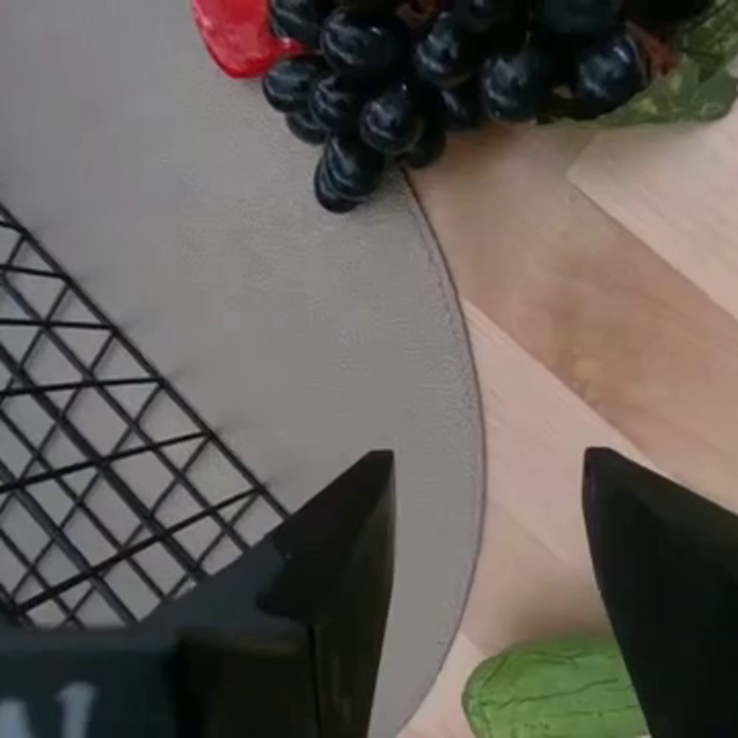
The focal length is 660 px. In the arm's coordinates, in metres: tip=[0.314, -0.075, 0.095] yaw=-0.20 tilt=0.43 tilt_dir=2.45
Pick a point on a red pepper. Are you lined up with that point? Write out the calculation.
Red pepper: at (242, 44)
Spot straight below the gripper: (587, 374)
Offset right in the picture ≈ -0.106 m
Offset up in the picture ≈ 0.103 m
Picture right, in the arm's axes = (cos(yaw), sin(yaw)) = (cos(-0.20), sin(-0.20)) = (0.980, -0.199)
Picture up, in the arm's axes = (-sin(yaw), cos(yaw)) = (0.199, 0.980)
Move = offset right × picture right + offset up × picture up = -0.106 × (0.980, -0.199) + 0.103 × (0.199, 0.980) = (-0.083, 0.122) m
Target = tip + move = (0.314, -0.075) + (-0.083, 0.122) = (0.231, 0.047) m
Distance to move = √((-0.083)² + 0.122²) = 0.148 m
Lined up (within 0.02 m)? 0.148 ≥ 0.02, so no
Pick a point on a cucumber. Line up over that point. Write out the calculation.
Cucumber: at (548, 689)
Spot straight below the gripper: (587, 374)
Offset right in the picture ≈ -0.002 m
Offset up in the picture ≈ -0.086 m
Picture right, in the arm's axes = (cos(yaw), sin(yaw)) = (cos(-0.20), sin(-0.20)) = (0.980, -0.199)
Picture up, in the arm's axes = (-sin(yaw), cos(yaw)) = (0.199, 0.980)
Move = offset right × picture right + offset up × picture up = -0.002 × (0.980, -0.199) + (-0.086) × (0.199, 0.980) = (-0.019, -0.084) m
Target = tip + move = (0.314, -0.075) + (-0.019, -0.084) = (0.295, -0.159) m
Distance to move = √((-0.019)² + (-0.084)²) = 0.086 m
Already lined up (within 0.02 m)? 0.086 ≥ 0.02, so no
